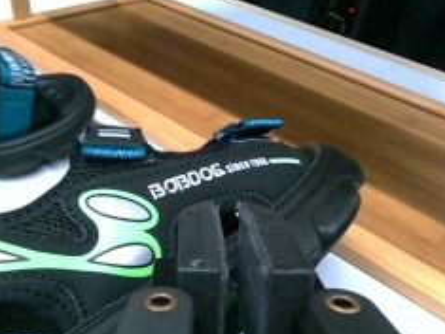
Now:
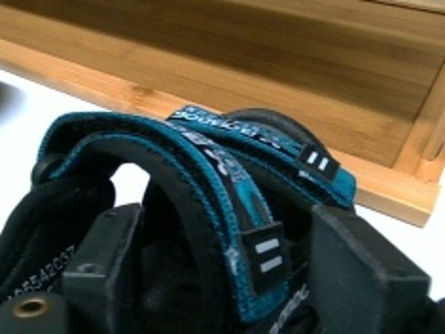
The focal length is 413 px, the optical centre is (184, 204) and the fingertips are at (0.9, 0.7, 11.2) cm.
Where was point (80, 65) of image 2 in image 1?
[171, 120]
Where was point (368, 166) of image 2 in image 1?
[431, 271]
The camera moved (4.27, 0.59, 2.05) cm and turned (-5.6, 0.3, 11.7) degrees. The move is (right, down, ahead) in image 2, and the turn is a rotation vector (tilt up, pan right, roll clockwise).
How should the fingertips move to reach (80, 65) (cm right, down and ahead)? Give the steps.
Same point in image 1: (171, 120)
Lens distortion: small
Without the rotation = (171, 120) rotated by (5.6, -0.3, -11.7) degrees = (147, 82)
Shift in x = 147 − 80 = 67 px
Pixels from centre = 147 − 184 = -37 px
Depth = (focal length × move right − pixels from centre × move ahead) ÷ shift = (413 × 4.27 − (-37) × 2.05) ÷ 67 = (1763.51 − (-75.85)) ÷ 67 = 1839.36 ÷ 67 = 27.5 cm
Right of the camera = (x − centre x) × depth ÷ focal length = (80 − 184) × 27.5 ÷ 413 = -6.9 cm
Down from the camera = (y − centre y) × depth ÷ focal length = (65 − 204) × 27.5 ÷ 413 = -9.3 cm
From the fingertips = (right, down, depth) − fingertips = (-6.9, -9.3, 27.5) − (0.9, 0.7, 11.2) = (-7.8, -10.0, 16.3) cm
If I closed now, would that point be between the fingertips? no
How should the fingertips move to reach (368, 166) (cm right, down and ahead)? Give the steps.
Same point in image 1: (431, 271)
Lens distortion: small
Without the rotation = (431, 271) rotated by (5.6, -0.3, -11.7) degrees = (431, 180)
Shift in x = 431 − 368 = 63 px
Pixels from centre = 431 − 184 = 247 px
Depth = (focal length × move right − pixels from centre × move ahead) ÷ shift = (413 × 4.27 − 247 × 2.05) ÷ 63 = (1763.51 − 506.35) ÷ 63 = 1257.16 ÷ 63 = 20.0 cm
Right of the camera = (x − centre x) × depth ÷ focal length = (368 − 184) × 20.0 ÷ 413 = 8.9 cm
Down from the camera = (y − centre y) × depth ÷ focal length = (166 − 204) × 20.0 ÷ 413 = -1.8 cm
From the fingertips = (right, down, depth) − fingertips = (8.9, -1.8, 20.0) − (0.9, 0.7, 11.2) = (8.0, -2.5, 8.8) cm
If I closed now, would that point be between the fingertips? no
